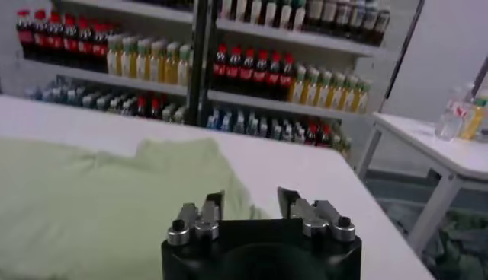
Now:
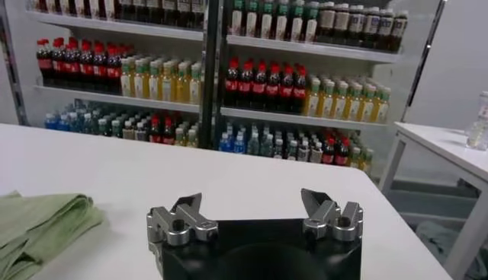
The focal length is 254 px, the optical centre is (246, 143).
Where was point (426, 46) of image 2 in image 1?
[405, 42]
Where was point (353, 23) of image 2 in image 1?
[339, 14]
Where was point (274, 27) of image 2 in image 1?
[263, 14]
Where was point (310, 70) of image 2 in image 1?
[297, 59]
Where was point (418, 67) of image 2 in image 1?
[397, 62]
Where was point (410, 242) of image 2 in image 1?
[373, 212]
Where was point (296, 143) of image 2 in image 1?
[280, 129]
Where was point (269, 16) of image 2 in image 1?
[259, 2]
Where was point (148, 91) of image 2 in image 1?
[135, 71]
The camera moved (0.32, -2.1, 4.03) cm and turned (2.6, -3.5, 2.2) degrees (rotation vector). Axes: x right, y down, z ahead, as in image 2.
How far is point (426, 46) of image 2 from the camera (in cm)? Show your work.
Same point in image 1: (405, 42)
Lens distortion: small
Corrected for the turn = (405, 42) rotated by (-2.6, 3.5, -2.2) degrees = (420, 45)
Shift in x = 420 - 426 = -6 px, too small to triangulate
Depth by eye ≈ 111.1 cm
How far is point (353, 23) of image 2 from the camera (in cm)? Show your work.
Same point in image 1: (339, 14)
Lens distortion: small
Corrected for the turn = (339, 14) rotated by (-2.6, 3.5, -2.2) degrees = (350, 22)
Shift in x = 350 - 353 = -3 px, too small to triangulate
Depth by eye ≈ 120.7 cm
